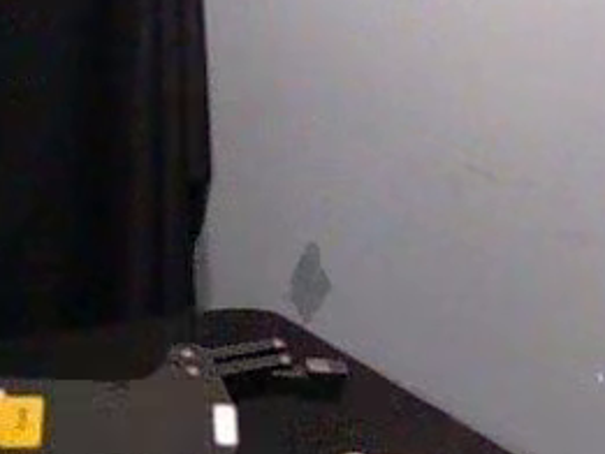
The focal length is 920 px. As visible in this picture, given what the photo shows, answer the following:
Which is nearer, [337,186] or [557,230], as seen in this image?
[557,230]

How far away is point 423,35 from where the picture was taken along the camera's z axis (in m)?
0.656

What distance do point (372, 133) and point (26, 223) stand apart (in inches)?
15.67

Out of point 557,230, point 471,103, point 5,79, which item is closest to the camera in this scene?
point 557,230

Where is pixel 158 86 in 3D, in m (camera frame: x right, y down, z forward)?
(-0.144, -0.141, 0.929)

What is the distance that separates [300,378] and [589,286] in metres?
0.240

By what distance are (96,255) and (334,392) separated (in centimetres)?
62.7

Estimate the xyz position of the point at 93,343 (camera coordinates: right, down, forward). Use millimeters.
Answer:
(-176, 99, 783)

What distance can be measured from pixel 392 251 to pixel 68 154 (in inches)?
15.41

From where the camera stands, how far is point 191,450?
1.100 feet

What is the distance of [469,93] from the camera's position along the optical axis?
2.041 feet

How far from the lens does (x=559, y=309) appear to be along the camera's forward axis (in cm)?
57.1

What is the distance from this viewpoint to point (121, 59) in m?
0.928

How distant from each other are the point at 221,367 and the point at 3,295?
61.5 cm

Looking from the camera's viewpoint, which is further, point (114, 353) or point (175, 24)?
point (175, 24)

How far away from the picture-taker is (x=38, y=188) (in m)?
0.931

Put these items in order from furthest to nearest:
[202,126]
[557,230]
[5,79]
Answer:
1. [202,126]
2. [5,79]
3. [557,230]

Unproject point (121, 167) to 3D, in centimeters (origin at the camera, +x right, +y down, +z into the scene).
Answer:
(-18.4, -6.0, 94.4)

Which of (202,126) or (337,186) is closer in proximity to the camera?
(337,186)

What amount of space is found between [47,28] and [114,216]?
7.84 inches

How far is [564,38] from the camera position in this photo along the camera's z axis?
1.784 ft

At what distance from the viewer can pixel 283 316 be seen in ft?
2.845

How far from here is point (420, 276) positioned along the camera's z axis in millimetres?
690
